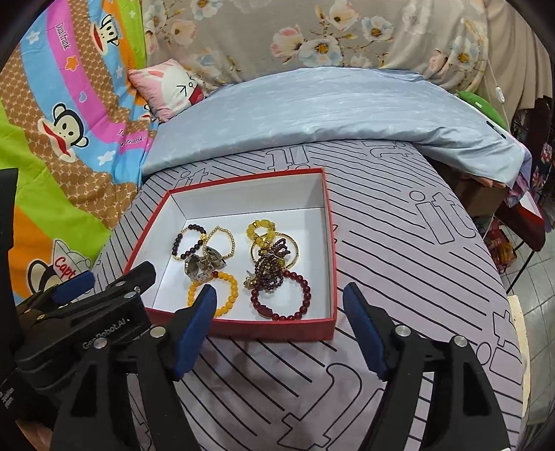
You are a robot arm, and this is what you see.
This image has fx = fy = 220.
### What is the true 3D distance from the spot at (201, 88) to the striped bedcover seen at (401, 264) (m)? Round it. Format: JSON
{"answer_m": 1.27}

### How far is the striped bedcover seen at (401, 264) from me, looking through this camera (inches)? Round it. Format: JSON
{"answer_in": 8}

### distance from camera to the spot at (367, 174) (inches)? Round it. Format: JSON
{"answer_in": 13}

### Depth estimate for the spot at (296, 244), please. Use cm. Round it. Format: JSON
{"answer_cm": 26}

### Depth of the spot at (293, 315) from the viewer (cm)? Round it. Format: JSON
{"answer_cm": 20}

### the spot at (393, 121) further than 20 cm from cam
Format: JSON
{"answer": true}

